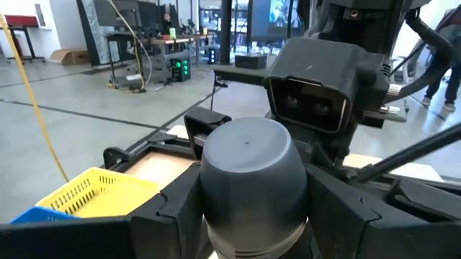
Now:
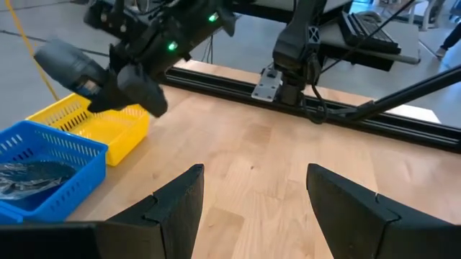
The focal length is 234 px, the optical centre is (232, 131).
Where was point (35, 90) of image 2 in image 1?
[38, 156]
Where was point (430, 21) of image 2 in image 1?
[409, 75]
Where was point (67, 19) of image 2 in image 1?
[76, 88]
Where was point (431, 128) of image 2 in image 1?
[434, 187]
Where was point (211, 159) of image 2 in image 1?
hidden
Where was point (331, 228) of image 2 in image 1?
on the gripper
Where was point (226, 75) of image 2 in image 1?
hidden
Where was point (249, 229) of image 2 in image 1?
out of view
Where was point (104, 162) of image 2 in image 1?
hidden
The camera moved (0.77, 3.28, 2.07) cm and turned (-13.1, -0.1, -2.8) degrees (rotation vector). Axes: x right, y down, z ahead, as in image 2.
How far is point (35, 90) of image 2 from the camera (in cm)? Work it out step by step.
In image 1: (38, 156)
Lens distortion: small
With the camera's turn undone = (38, 156) rotated by (13.1, 0.1, 2.8) degrees = (38, 93)
Disparity in x = 38 - 35 = 3 px, too small to triangulate
Depth ≈ 207.7 cm
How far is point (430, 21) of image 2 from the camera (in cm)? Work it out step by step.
In image 1: (409, 75)
Lens distortion: small
With the camera's turn undone = (409, 75) rotated by (13.1, 0.1, 2.8) degrees = (428, 24)
Disparity in y = 24 - 21 = 3 px, too small to triangulate
Depth ≈ 349.3 cm
